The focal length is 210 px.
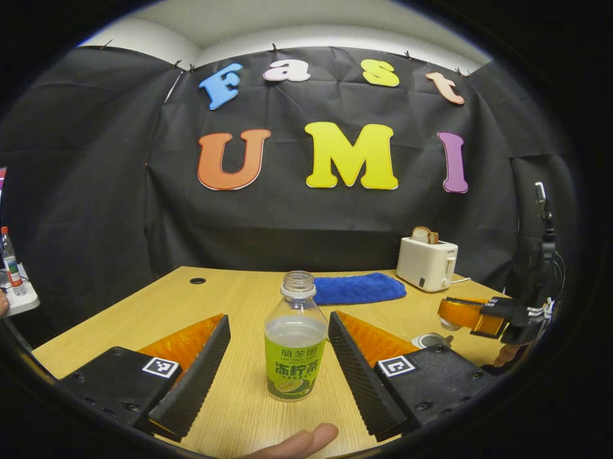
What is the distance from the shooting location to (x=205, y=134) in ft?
2.285

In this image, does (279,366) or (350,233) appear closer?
(279,366)

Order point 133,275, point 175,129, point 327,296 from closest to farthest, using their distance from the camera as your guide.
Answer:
point 327,296
point 133,275
point 175,129

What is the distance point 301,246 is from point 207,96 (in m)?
0.908

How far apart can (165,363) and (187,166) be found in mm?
846

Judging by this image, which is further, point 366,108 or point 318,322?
point 366,108

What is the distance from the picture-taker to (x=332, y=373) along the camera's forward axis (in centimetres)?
21.3

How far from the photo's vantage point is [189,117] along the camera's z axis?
0.685 m

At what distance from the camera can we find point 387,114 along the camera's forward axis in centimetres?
68.0

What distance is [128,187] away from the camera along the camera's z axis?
57.3 cm

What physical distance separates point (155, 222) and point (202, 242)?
0.819 ft

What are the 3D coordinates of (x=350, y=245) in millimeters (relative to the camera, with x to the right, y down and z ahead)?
(159, 62, 714)

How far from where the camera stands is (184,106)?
2.215ft

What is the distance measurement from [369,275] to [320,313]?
514mm

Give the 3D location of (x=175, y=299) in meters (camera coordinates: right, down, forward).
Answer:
(-0.321, 0.202, 0.405)

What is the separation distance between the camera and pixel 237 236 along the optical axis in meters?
0.709

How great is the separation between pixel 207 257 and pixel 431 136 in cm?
110.5

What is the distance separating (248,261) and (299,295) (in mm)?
626

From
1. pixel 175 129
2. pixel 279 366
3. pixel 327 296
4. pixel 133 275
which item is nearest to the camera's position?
pixel 279 366

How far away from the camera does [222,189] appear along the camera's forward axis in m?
0.703

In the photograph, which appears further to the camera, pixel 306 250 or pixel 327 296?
pixel 306 250

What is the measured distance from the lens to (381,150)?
687 millimetres

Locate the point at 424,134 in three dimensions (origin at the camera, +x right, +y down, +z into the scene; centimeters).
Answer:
(52.7, -46.0, 68.0)
